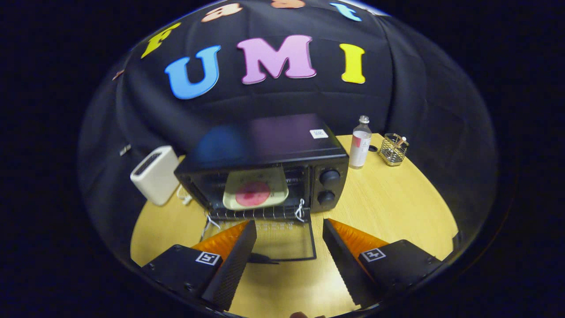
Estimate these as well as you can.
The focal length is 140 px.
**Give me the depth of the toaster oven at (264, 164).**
21.4cm

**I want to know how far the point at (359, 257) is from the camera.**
6.6cm

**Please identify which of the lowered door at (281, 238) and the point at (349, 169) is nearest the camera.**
The lowered door at (281, 238)

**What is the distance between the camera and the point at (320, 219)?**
32.0cm

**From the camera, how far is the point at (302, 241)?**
27.5cm

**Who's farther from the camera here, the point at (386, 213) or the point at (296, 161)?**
The point at (386, 213)

